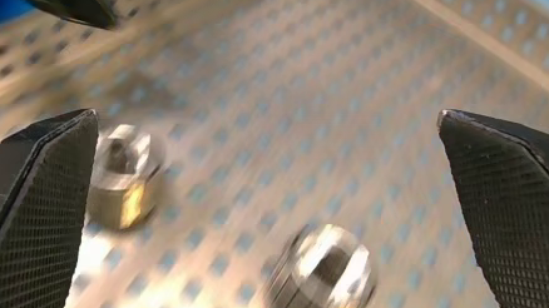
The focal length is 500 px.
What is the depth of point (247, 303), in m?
0.19
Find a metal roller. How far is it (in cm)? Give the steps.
Position in the image: (325, 278)
Edge pixels: (280, 256), (363, 306)
Span in the image = √((363 - 280)² + (306 - 256)²) = 97 px
Physical span ≈ 3.6 cm
Depth = focal length × physical span / span in the image = 500 × 3.6 / 97 = 18.6 cm
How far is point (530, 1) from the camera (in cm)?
29.7
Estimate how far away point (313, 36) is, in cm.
29.0
